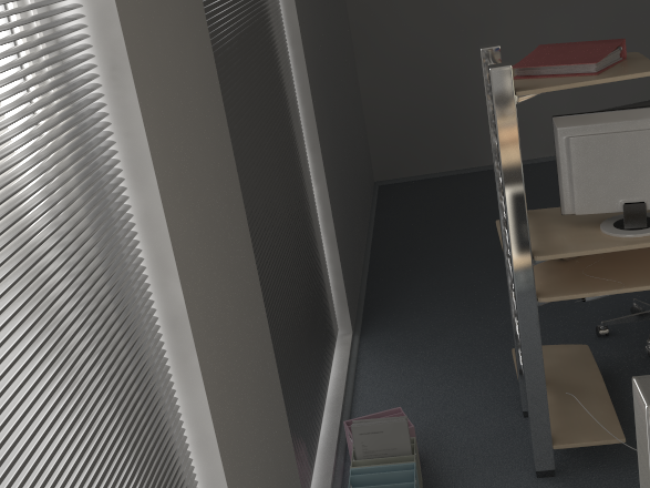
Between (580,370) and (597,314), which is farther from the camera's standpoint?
(597,314)

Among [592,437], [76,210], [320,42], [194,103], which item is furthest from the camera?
[320,42]

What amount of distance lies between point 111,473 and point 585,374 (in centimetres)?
282

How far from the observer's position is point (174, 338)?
7.22 feet

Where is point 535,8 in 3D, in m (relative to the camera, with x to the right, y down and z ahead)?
(1.61, -1.80, 7.60)

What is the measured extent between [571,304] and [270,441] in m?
2.79

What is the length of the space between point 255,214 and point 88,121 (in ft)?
4.99

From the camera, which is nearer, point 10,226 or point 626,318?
point 10,226

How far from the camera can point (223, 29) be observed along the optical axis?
3.30 meters

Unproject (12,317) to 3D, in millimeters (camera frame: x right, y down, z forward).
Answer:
(-469, 111, 1460)

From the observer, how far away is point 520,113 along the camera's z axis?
787cm

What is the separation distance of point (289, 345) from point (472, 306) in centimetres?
193

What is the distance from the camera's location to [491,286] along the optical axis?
222 inches

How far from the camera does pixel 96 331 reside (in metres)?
1.80

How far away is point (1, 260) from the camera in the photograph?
4.80 ft

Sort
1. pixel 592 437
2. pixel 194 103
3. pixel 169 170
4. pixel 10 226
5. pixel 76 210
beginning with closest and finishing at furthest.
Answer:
1. pixel 10 226
2. pixel 76 210
3. pixel 169 170
4. pixel 194 103
5. pixel 592 437

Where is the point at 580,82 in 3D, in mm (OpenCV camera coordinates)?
(834, -526, 3244)

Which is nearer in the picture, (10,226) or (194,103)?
(10,226)

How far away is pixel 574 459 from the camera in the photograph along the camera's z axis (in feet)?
12.5

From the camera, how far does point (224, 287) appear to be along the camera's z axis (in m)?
2.55

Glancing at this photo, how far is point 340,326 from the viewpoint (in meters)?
5.21

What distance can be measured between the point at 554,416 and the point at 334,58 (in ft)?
10.2

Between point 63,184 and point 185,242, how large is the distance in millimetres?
545
